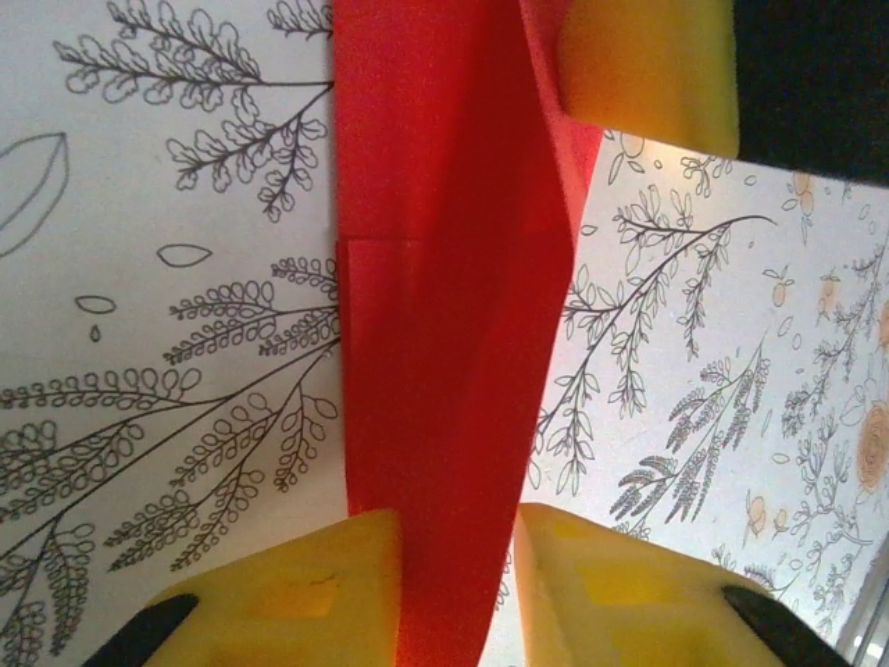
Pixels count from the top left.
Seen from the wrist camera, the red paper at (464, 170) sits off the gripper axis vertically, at 0.06 m up.
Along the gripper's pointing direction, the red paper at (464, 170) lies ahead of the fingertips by 0.03 m.
